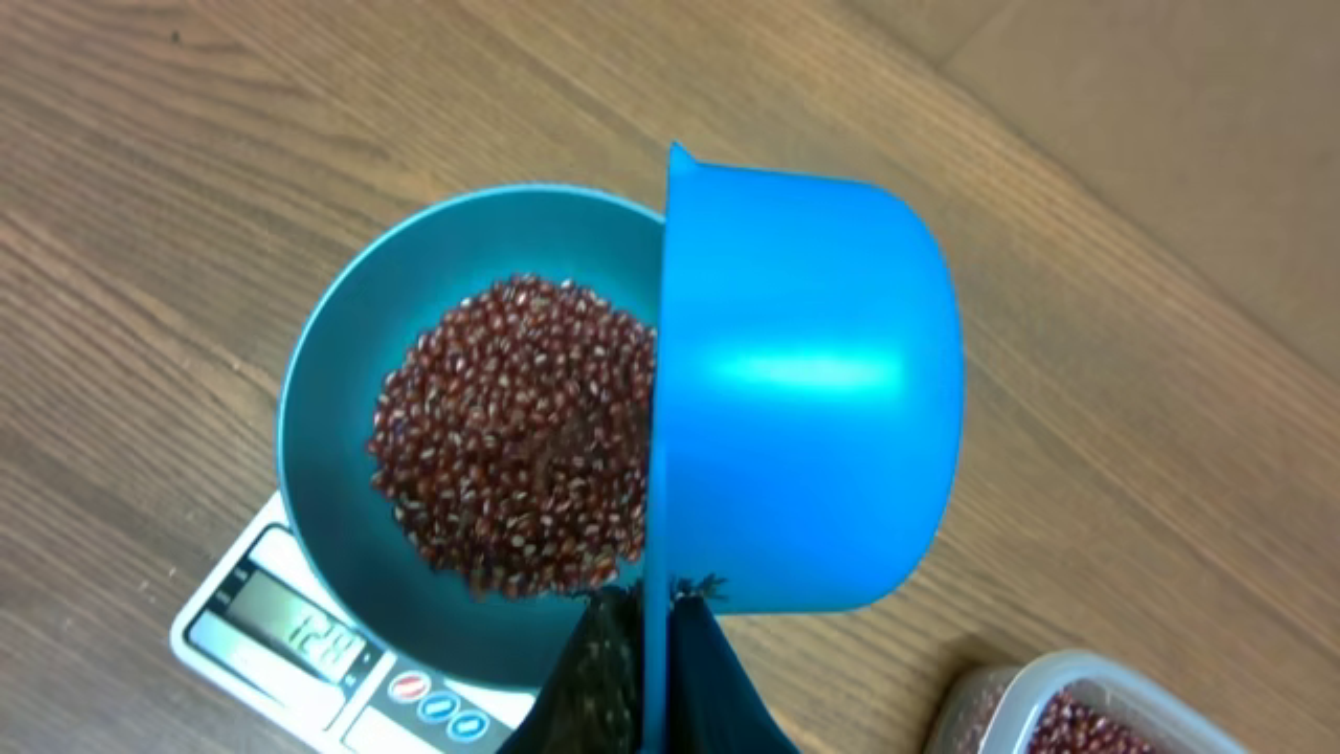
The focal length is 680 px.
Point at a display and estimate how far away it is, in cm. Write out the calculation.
Position in the image: (296, 625)
Edges: (241, 590), (351, 663)
Span in the image = √((351 - 241)² + (663 - 590)²) = 132 px
Real span ≈ 5.2 cm
Depth = focal length × real span / span in the image = 680 × 5.2 / 132 = 26.8 cm
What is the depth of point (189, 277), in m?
0.30
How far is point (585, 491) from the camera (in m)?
0.27
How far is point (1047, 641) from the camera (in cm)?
36.2
